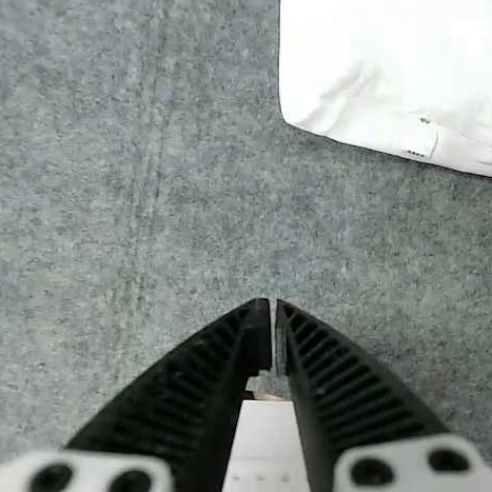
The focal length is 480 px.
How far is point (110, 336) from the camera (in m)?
0.240
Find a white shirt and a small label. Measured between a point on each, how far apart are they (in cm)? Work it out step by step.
White shirt: pixel (469, 60), depth ≈ 20.7 cm
Small label: pixel (418, 146), depth ≈ 21.5 cm
Gap across the image ≈ 4.0 cm
Depth gap = 21.5 − 20.7 = 0.8 cm
Distance = √(gap across the image² + depth gap²) = √(4.0² + 0.8²) = 4.1 cm
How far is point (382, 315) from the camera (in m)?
0.237
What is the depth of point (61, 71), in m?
0.213
